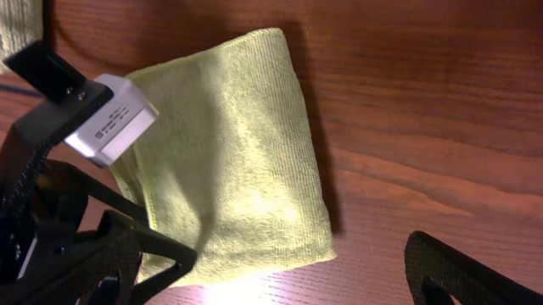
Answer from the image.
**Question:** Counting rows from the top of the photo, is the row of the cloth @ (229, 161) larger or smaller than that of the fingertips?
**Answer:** smaller

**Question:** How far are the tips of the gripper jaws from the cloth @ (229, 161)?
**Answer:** 0.118 m

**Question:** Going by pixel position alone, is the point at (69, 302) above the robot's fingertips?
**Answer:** no

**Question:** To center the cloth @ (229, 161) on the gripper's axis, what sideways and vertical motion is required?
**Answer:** 0.030 m left, then 0.021 m down

